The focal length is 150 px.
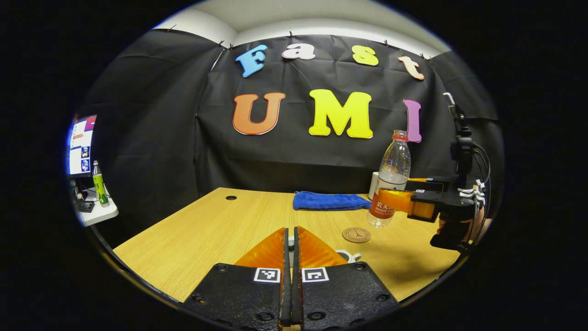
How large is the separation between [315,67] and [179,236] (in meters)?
1.089

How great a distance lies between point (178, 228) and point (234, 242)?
18.7 cm

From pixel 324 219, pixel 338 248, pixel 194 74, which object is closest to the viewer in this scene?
pixel 338 248

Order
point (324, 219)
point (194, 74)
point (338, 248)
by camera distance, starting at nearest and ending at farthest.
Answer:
point (338, 248), point (324, 219), point (194, 74)

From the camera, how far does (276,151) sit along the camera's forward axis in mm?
742

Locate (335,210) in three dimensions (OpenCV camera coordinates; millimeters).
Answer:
(174, 189, 551)

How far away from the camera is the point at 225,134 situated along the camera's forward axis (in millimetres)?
767

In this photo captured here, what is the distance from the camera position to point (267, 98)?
75.6 centimetres

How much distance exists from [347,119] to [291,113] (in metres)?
0.297

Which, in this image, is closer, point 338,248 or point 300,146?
point 338,248

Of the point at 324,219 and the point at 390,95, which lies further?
the point at 390,95

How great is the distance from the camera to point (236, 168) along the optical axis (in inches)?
30.87

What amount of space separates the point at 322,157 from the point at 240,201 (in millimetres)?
451

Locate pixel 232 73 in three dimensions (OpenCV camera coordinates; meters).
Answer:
(-0.412, -0.750, 0.748)

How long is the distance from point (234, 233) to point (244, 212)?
0.147 meters

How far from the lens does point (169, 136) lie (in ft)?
1.901

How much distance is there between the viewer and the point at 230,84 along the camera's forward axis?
2.497ft

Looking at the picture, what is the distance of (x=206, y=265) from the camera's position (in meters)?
0.199

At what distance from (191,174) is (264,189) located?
48.5 cm

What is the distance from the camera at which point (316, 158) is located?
71.8 cm

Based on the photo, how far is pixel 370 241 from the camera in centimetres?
32.2

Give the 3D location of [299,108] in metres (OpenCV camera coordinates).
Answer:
(0.037, -0.365, 0.725)

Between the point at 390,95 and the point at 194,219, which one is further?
the point at 390,95
